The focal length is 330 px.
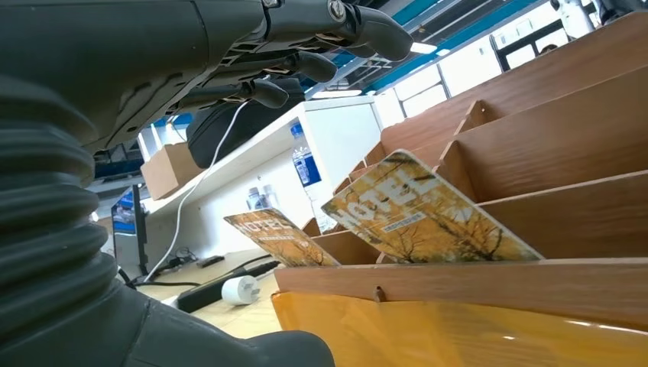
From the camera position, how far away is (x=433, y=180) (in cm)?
8.7

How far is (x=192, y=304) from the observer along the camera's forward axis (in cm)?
44.4
